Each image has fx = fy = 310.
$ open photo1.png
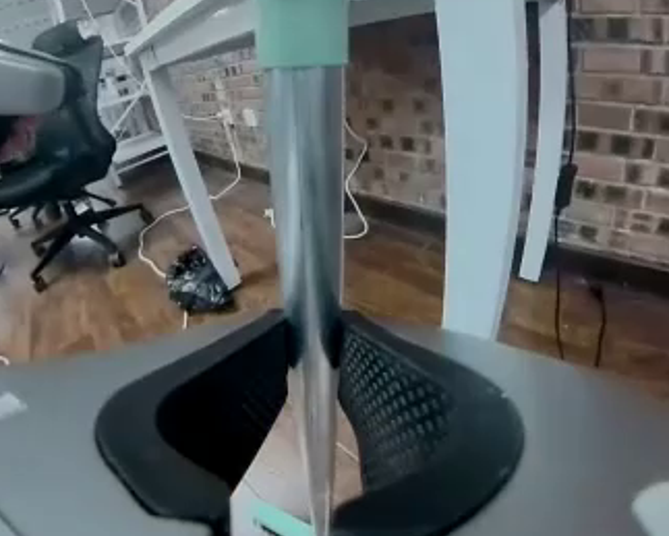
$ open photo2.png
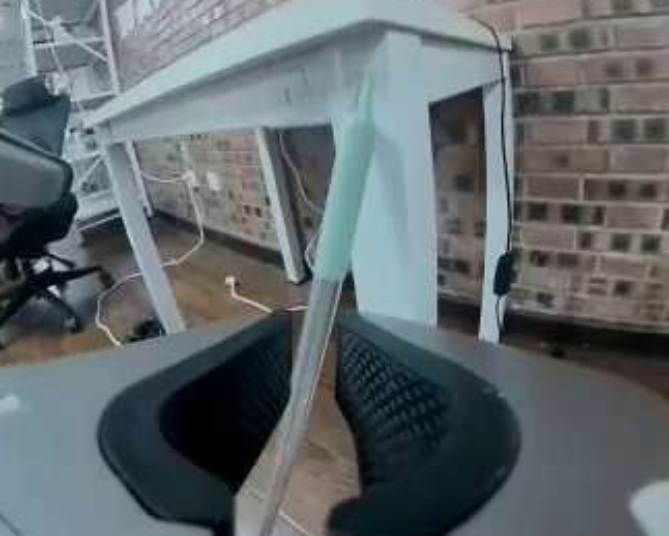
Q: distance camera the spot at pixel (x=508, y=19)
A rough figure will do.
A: Approx. 46 cm
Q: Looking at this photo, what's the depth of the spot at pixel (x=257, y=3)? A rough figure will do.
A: Approx. 75 cm
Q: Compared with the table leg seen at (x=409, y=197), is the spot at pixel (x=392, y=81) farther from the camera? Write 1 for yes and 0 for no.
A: 0
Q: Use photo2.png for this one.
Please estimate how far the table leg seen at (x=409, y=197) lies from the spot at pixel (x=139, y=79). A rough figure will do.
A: Approx. 214 cm
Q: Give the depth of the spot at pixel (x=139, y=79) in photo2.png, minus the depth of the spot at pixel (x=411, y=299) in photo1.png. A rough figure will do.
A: 64 cm
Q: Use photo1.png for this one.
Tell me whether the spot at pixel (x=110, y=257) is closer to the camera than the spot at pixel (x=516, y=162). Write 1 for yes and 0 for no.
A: 0
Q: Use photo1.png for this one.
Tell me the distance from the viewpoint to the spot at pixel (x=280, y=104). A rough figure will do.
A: Approx. 7 cm
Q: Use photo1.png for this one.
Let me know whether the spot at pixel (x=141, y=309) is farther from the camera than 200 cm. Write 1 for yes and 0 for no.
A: 0
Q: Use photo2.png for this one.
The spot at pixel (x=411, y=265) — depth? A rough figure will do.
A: Approx. 21 cm
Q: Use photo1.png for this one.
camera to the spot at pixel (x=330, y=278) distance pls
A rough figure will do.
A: Approx. 10 cm
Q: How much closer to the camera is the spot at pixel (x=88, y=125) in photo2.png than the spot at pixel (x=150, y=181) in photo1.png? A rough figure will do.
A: 142 cm
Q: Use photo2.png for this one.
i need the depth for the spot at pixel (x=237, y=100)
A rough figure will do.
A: Approx. 24 cm
